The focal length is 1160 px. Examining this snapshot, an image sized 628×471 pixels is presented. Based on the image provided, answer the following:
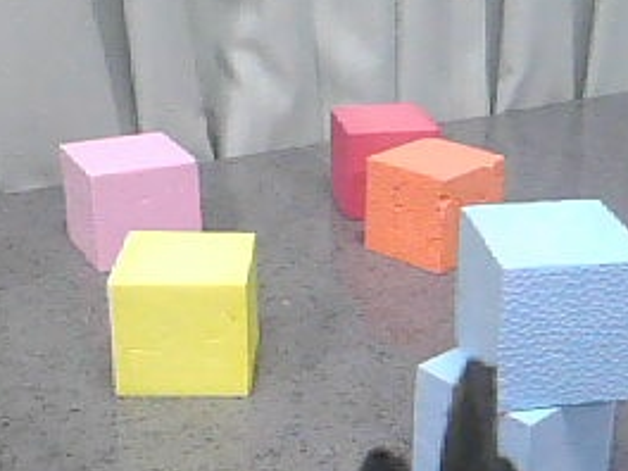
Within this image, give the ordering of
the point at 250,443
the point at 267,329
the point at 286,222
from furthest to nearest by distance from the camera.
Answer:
1. the point at 286,222
2. the point at 267,329
3. the point at 250,443

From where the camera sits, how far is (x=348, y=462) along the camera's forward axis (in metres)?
0.506

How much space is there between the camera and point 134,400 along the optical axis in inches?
21.89

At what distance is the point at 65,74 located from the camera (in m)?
0.797

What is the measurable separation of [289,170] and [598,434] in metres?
0.441

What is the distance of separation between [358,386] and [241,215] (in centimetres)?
23.6

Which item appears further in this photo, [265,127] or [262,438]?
[265,127]

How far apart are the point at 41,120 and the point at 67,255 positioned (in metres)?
0.128

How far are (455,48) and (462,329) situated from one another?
1.758ft

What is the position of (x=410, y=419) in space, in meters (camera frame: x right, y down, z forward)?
(0.045, 0.086, 0.539)

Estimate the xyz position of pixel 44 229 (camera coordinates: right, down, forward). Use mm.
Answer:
(-166, -3, 752)

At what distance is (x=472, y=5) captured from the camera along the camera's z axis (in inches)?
37.56

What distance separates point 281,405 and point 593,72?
0.601 metres

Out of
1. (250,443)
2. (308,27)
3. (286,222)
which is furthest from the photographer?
(308,27)

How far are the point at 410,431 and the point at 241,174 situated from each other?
35.7 centimetres

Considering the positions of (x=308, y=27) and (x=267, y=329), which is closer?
(x=267, y=329)

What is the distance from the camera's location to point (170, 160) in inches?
27.13

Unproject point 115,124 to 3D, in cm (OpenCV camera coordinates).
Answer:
(-13.6, -7.6, 83.2)

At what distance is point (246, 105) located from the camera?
88.0 cm

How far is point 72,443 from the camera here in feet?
1.721

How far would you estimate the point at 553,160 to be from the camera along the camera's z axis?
88.1 cm

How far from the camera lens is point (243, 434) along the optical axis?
1.735ft

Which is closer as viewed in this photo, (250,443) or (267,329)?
(250,443)
